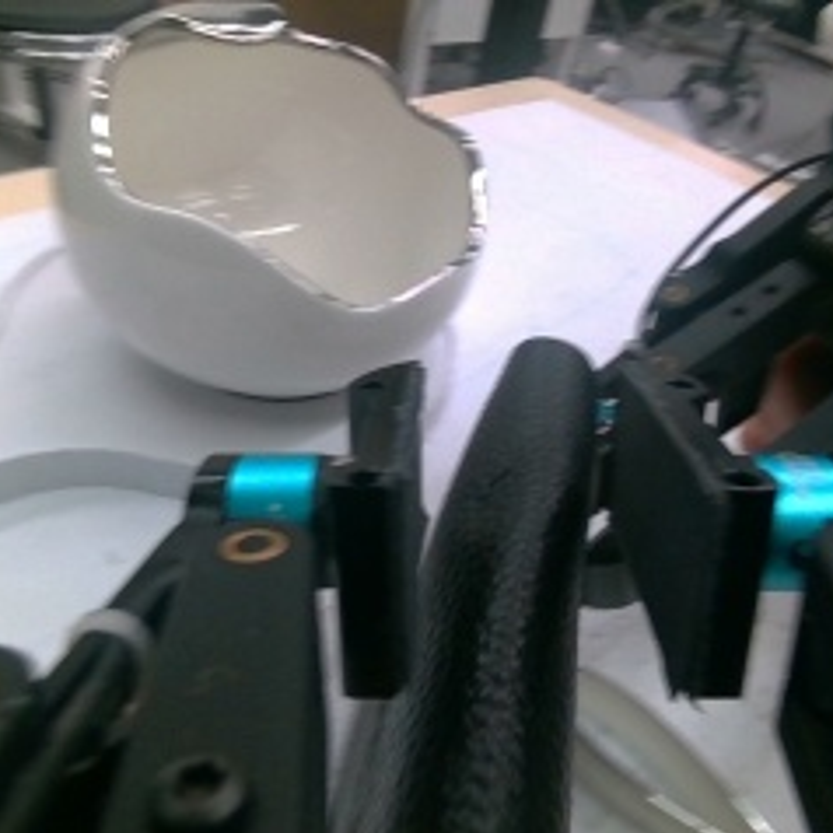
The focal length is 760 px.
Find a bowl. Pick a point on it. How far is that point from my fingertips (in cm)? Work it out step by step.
Where the fingertips would meet: pixel (516, 470), depth ≈ 11.4 cm
Bowl: pixel (274, 197), depth ≈ 28.6 cm
Ahead = object depth - fingertip depth = 28.6 - 11.4 = 17.2 cm
Right of the fingertips ≈ -7.6 cm
Down from the fingertips ≈ -9.1 cm
Total distance = √(ahead² + right² + down²) = √(17.2² + (-7.6)² + (-9.1)²) = 20.9 cm
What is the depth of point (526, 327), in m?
0.353
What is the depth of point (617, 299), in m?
0.393
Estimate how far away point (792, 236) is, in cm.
18.6
